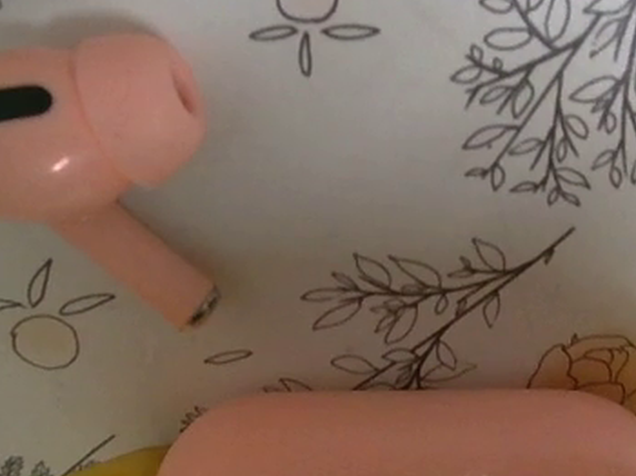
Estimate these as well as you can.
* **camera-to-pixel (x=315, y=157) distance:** 3 inches.
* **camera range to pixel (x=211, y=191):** 3 inches.
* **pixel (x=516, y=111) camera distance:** 3 inches.
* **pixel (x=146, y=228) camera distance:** 3 inches.
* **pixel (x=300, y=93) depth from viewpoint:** 3 inches.
